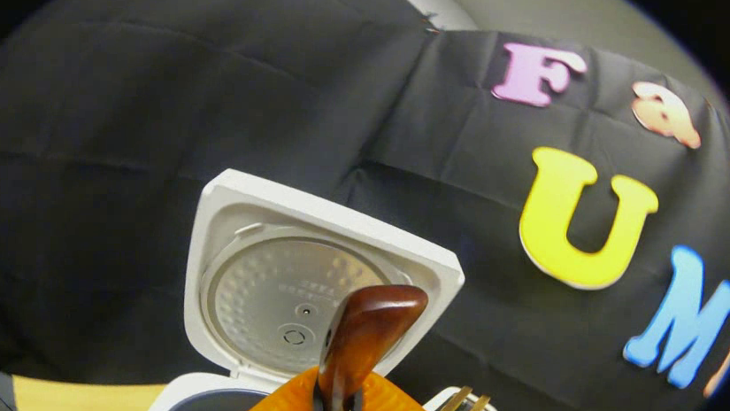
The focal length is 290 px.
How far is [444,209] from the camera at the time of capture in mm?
795

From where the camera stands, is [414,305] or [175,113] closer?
[414,305]

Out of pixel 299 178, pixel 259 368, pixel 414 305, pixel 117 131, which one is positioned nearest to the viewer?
pixel 414 305

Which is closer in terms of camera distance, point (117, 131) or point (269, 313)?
point (269, 313)

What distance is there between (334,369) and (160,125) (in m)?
0.714

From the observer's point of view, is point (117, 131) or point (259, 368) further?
point (117, 131)

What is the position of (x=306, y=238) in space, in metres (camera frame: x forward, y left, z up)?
(0.222, 0.046, -0.030)

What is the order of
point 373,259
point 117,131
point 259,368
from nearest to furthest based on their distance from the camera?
point 373,259 < point 259,368 < point 117,131

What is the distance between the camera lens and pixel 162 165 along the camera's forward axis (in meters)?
0.561

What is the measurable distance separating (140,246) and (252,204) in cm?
61.7

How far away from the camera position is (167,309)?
2.084 ft

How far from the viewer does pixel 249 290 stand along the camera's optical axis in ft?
0.770

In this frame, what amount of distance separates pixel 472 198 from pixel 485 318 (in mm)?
366

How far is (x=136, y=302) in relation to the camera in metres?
0.560

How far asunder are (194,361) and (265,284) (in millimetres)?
878

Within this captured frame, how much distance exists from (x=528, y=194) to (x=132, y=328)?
121.5cm

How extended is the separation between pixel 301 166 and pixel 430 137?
433mm

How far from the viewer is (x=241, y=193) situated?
194 millimetres

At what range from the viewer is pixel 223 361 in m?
0.246

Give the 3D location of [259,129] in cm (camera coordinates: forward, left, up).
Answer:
(72.4, 28.1, 24.7)

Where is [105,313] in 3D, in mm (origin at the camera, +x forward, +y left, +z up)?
(484, 723, -306)

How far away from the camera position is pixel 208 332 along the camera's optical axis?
0.232 m

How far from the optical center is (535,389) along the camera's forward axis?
0.472 m
